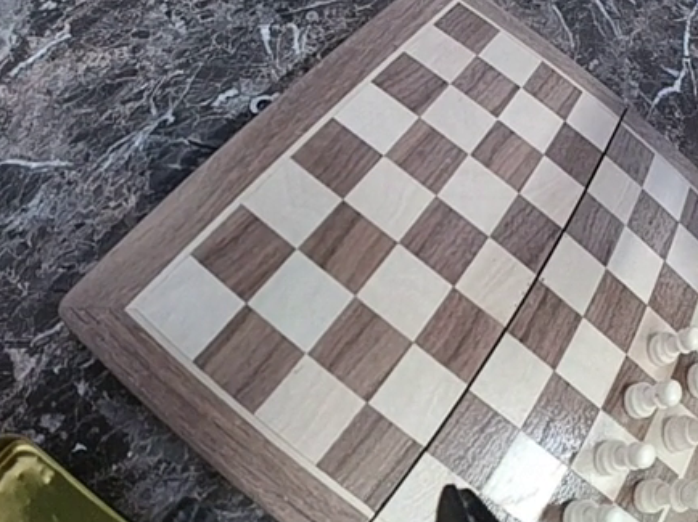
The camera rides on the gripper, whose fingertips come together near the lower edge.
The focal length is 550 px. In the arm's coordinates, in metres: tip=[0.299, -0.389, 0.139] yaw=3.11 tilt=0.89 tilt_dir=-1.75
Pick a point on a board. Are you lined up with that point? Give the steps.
Board: pixel (399, 297)
Going straight down, the gripper lands at: (279, 499)
Gap right in the image ≈ 0.048 m
Gap up in the image ≈ 0.078 m
Image right, in the arm's axes = (cos(yaw), sin(yaw)) = (cos(3.11), sin(3.11)) = (-1.000, 0.032)
Image up, in the arm's axes = (-sin(yaw), cos(yaw)) = (-0.032, -1.000)
Move = gap right · image right + gap up · image up = 0.048 · (-1.000, 0.032) + 0.078 · (-0.032, -1.000) = (-0.050, -0.076) m
New position = tip + move = (0.299, -0.389) + (-0.050, -0.076) = (0.249, -0.465) m
Length of the move = √((-0.050)² + (-0.076)²) = 0.091 m
Lined up (within 0.02 m)? 0.091 ≥ 0.02, so no
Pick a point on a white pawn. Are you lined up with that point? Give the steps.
White pawn: pixel (642, 397)
Going straight down, the gripper lands at: (279, 499)
Gap right in the image ≈ 0.156 m
Gap up in the image ≈ 0.029 m
Image right, in the arm's axes = (cos(yaw), sin(yaw)) = (cos(3.11), sin(3.11)) = (-1.000, 0.032)
Image up, in the arm's axes = (-sin(yaw), cos(yaw)) = (-0.032, -1.000)
Move = gap right · image right + gap up · image up = 0.156 · (-1.000, 0.032) + 0.029 · (-0.032, -1.000) = (-0.157, -0.024) m
New position = tip + move = (0.299, -0.389) + (-0.157, -0.024) = (0.142, -0.413) m
Length of the move = √((-0.157)² + (-0.024)²) = 0.159 m
Lined up (within 0.02 m)? 0.159 ≥ 0.02, so no
